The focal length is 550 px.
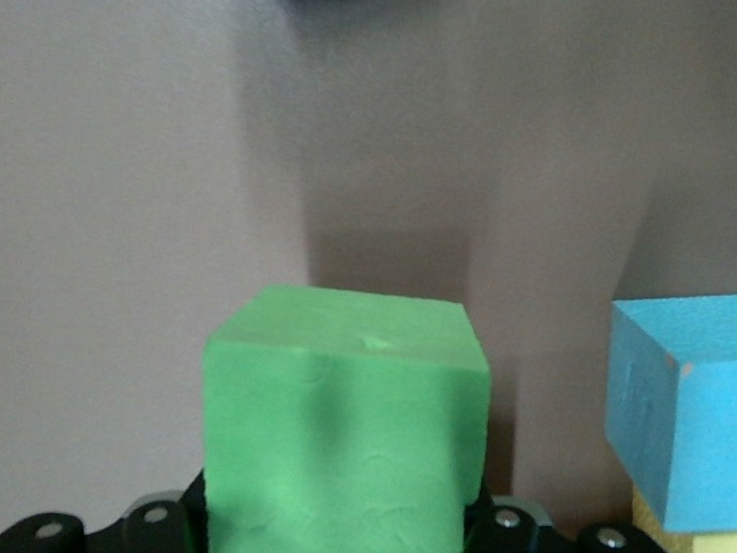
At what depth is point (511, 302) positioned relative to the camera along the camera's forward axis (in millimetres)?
216

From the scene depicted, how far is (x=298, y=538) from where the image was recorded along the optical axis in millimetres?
120

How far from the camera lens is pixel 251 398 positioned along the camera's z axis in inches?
4.54

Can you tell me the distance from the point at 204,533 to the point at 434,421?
0.058 metres

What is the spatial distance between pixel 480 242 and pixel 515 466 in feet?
0.334

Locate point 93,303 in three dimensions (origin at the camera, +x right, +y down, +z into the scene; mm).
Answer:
(-107, 11, 216)

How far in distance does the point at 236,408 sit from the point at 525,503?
0.068 metres

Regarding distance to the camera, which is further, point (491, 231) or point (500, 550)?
point (491, 231)

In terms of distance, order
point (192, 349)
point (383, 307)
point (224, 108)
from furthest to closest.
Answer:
point (192, 349) > point (224, 108) > point (383, 307)

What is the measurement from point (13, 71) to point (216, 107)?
7.1cm

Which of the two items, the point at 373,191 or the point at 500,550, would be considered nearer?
the point at 500,550

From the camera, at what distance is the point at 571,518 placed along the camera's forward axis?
24.5 cm

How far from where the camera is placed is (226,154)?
201mm

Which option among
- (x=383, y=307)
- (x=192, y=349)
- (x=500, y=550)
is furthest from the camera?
(x=192, y=349)

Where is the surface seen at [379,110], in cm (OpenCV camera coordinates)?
(0.4, -5.9, 19.7)

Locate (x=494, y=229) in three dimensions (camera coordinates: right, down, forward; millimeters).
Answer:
(48, -18, 208)

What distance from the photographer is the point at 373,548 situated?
12.0 centimetres

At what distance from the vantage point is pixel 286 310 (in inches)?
5.65

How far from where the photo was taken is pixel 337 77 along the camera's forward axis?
194 millimetres

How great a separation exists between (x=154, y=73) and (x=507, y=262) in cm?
14.5

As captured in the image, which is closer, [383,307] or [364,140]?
[383,307]

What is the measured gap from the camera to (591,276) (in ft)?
0.700

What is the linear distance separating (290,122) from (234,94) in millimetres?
22
